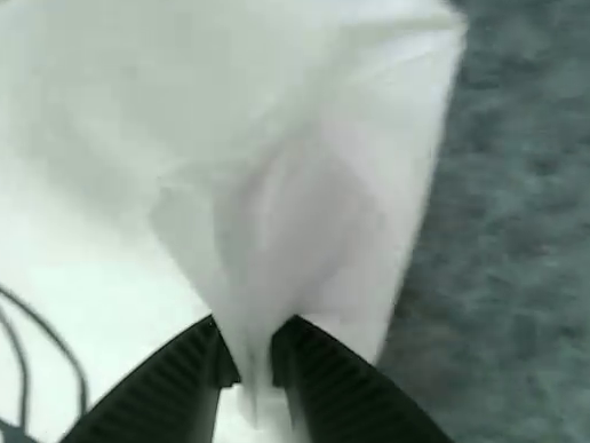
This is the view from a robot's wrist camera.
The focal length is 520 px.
What's the distance from my viewpoint to the white shirt at pixel (x=263, y=128), in cm? Return JSON.
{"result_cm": 13.2}
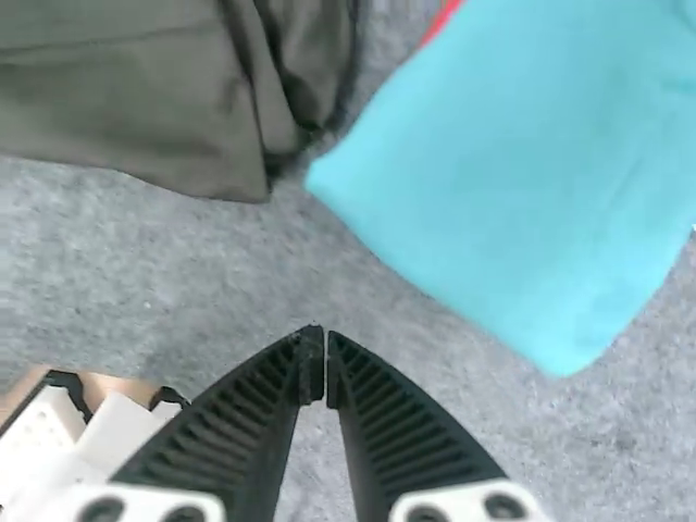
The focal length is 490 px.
What's the distance from my viewpoint to the spot at pixel (x=511, y=382), in cm? Return JSON.
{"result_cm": 27.4}
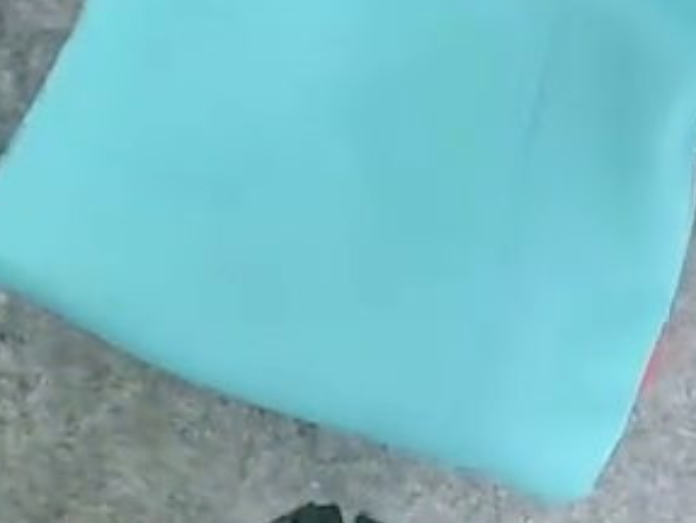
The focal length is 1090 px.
What's the distance from my viewpoint to the teal shirt at pixel (x=377, y=144), in cm? Return JSON.
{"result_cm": 23.3}
